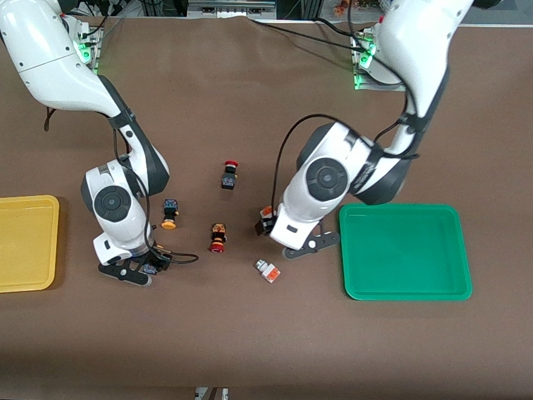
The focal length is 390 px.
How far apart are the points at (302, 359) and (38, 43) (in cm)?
88.4
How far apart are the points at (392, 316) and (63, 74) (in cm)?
93.6
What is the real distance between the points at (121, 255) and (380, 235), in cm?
69.5
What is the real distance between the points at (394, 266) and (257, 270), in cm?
36.9
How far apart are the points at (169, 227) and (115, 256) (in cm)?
26.4
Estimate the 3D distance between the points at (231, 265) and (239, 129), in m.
0.420
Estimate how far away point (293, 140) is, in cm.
118.7
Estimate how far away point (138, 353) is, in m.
0.995
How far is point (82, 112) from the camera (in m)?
1.216
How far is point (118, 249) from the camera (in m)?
0.841
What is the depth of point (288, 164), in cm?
116.2
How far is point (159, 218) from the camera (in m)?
1.107
